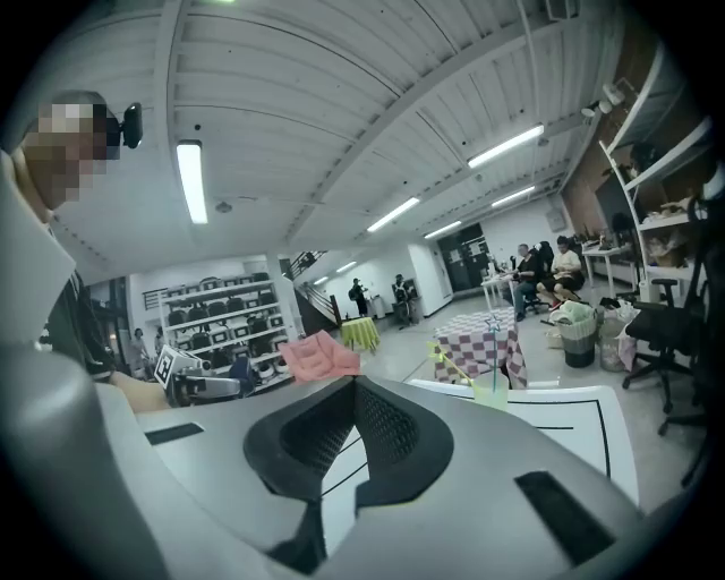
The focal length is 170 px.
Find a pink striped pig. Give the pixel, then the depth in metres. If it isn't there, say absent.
absent
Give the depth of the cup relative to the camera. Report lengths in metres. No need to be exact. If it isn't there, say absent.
Maybe 0.3 metres.
